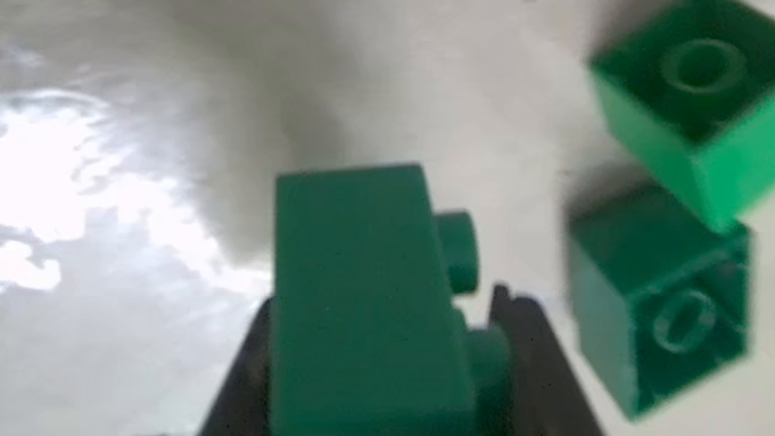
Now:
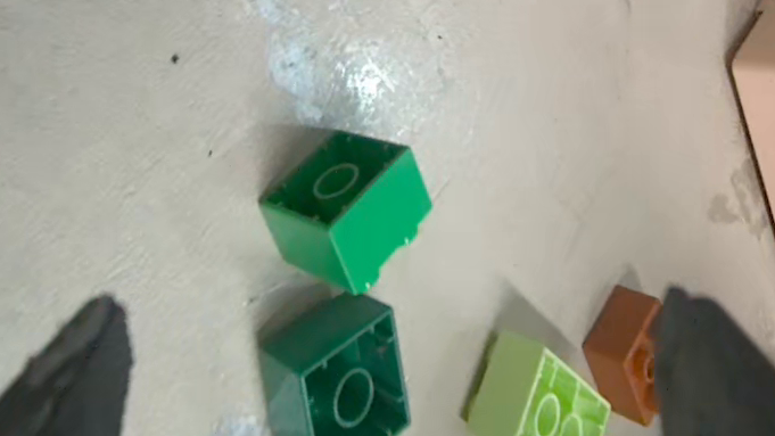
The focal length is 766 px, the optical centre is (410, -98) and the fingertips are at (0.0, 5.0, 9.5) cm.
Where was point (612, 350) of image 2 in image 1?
out of view
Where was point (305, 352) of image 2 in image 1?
[629, 262]
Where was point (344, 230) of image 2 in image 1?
[719, 157]
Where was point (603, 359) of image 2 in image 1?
out of view
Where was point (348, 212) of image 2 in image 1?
[730, 135]
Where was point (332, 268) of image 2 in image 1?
[687, 184]
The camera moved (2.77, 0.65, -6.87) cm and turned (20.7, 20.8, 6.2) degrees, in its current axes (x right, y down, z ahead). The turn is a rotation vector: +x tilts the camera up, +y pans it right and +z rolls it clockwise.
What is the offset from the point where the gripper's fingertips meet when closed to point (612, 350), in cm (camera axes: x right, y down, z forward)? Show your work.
In image 1: out of view, so can't triangulate
Depth by eye ≈ 28.7 cm
Right of the camera ≈ 7.6 cm
Down from the camera ≈ 15.8 cm
Offset = (right, down, depth) - fingertips = (7.6, 15.8, 28.7) - (0.0, 5.0, 9.5) = (7.6, 10.8, 19.2) cm
Between the fingers? no
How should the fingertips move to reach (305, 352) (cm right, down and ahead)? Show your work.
In image 1: (629, 262)
Lens distortion: small
Corrected for the turn = (629, 262) rotated by (-20.7, -20.8, -6.2) degrees = (426, 637)
Disparity in y = 637 - 352 = 285 px
Pixels from centre = 637 - (-98) = 735 px
Depth = (focal length × move down - pixels from centre × move ahead) / disparity = (766 × 0.65 - 735 × (-6.87)) / 285 = (497.9 - (-5049.45)) / 285 = 5547.35 / 285 = 19.5 cm
Right of the camera ≈ -2.7 cm
Down from the camera ≈ 10.7 cm
Offset = (right, down, depth) - fingertips = (-2.7, 10.7, 19.5) - (0.0, 5.0, 9.5) = (-2.7, 5.7, 10.0) cm
Between the fingers? no
